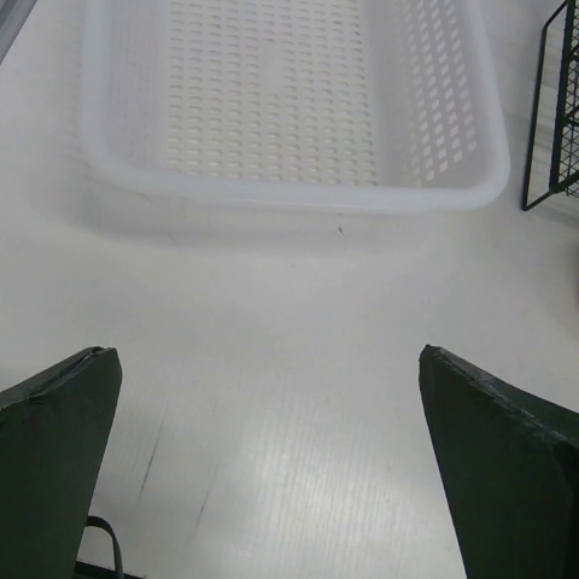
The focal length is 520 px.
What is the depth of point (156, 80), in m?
0.431
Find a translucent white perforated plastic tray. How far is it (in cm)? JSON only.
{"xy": [316, 103], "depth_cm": 44.7}
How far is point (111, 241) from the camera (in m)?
0.392
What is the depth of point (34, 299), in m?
0.371
